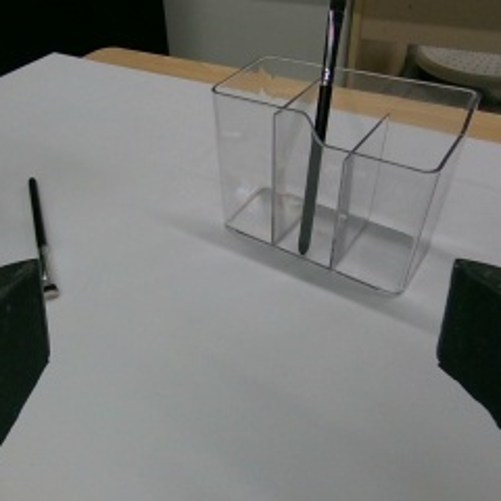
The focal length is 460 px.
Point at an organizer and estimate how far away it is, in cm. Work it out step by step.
Pixel: (397, 120)
Endpoints: (292, 251), (353, 72)
Span in pixels = √((353 − 292)² + (251 − 72)²) = 189 px
Real span ≈ 11.2 cm
Distance = focal length × real span ÷ span in pixels = 460 × 11.2 ÷ 189 = 27.3 cm
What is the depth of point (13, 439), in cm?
22.0
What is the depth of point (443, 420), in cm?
20.6
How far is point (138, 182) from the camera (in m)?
0.378
